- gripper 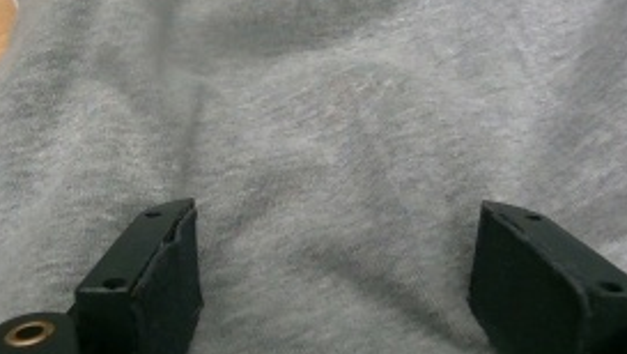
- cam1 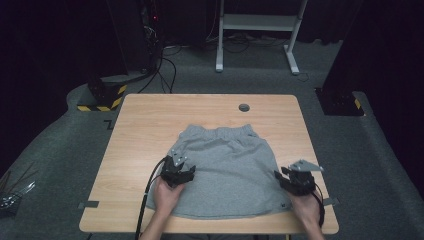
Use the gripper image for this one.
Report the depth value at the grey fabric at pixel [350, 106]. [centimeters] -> around 12.0 centimeters
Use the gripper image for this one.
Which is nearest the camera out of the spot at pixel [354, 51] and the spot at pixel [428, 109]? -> the spot at pixel [428, 109]
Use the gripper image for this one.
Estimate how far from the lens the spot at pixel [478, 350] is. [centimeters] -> around 8.8 centimeters
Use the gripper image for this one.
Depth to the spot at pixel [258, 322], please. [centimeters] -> around 9.0 centimeters
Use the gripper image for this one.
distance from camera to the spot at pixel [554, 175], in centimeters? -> around 10.6 centimeters
